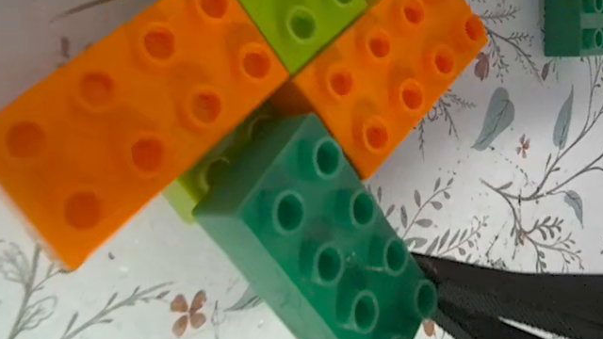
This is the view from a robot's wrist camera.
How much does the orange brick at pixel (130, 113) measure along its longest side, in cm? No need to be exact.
~6 cm
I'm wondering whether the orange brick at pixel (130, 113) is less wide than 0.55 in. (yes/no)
no
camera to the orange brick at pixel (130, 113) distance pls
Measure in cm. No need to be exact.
~13 cm
